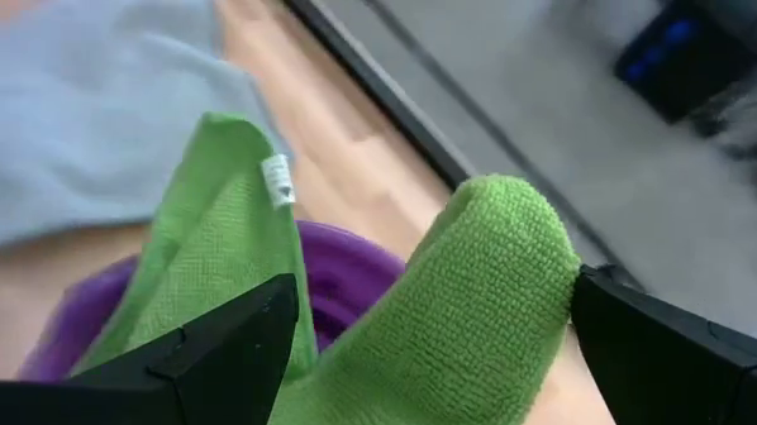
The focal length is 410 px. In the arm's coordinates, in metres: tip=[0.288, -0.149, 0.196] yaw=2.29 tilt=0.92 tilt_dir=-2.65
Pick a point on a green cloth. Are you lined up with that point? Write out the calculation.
Green cloth: at (487, 273)
Where the gripper would land if lowered straight down: (442, 295)
Error right in the picture ~ 0.006 m
Error up in the picture ~ 0.001 m
Picture right, in the arm's axes = (cos(yaw), sin(yaw)) = (cos(2.29), sin(2.29)) = (-0.659, 0.752)
Picture up, in the arm's axes = (-sin(yaw), cos(yaw)) = (-0.752, -0.659)
Move = error right * picture right + error up * picture up = 0.006 * (-0.659, 0.752) + 0.001 * (-0.752, -0.659) = (-0.005, 0.004) m
New position = tip + move = (0.288, -0.149) + (-0.005, 0.004) = (0.283, -0.145) m
Distance to move = sqrt((-0.005)**2 + 0.004**2) = 0.006 m
Lined up (within 0.02 m)? 0.006 < 0.02, so yes
